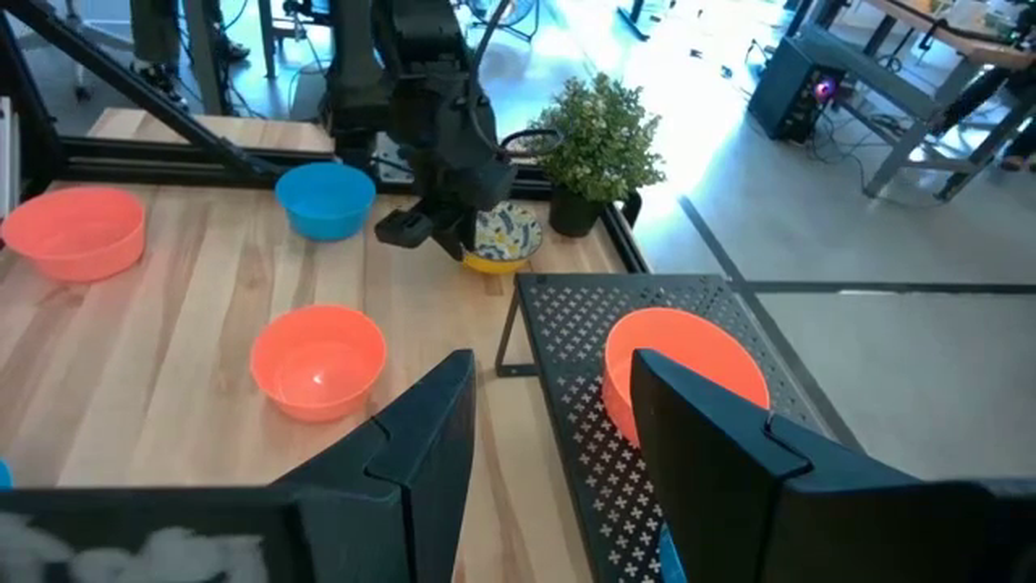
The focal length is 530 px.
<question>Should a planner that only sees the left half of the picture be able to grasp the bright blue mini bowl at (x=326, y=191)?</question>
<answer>yes</answer>
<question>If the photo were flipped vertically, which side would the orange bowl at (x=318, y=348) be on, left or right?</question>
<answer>left</answer>
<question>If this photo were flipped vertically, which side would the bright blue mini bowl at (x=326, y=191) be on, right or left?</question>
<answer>left</answer>
